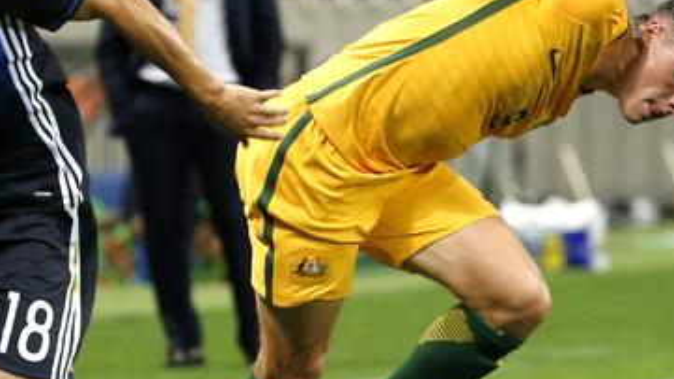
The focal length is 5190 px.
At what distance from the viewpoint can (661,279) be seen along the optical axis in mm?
42470

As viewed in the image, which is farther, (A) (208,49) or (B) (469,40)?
(A) (208,49)

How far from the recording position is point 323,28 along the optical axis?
66.0 metres

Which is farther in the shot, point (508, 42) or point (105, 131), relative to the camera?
point (105, 131)

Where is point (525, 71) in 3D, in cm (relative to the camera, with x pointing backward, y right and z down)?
(-1534, 56, -35)

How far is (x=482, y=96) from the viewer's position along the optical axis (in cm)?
1550

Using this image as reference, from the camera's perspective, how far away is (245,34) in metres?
27.3

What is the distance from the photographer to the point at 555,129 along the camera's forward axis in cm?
6726

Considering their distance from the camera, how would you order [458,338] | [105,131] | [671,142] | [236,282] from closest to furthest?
[458,338] → [236,282] → [105,131] → [671,142]

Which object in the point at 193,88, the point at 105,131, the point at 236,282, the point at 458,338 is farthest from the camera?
the point at 105,131

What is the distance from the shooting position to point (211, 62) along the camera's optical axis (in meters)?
27.4

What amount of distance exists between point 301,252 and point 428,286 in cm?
2554

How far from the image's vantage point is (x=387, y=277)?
44.8 meters

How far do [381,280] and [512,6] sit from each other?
28.3 meters

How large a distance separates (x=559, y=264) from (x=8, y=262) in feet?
103

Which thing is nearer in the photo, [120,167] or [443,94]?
[443,94]

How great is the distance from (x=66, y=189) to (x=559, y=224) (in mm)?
30932

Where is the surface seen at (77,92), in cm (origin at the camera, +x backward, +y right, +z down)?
(-4708, -235, -88)

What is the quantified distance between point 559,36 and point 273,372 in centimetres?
153

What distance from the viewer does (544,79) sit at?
15.4 meters

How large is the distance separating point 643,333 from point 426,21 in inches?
670

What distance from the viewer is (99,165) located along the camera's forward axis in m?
50.5

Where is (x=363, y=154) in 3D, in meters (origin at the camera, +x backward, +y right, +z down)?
(-15.69, 0.08, -0.11)
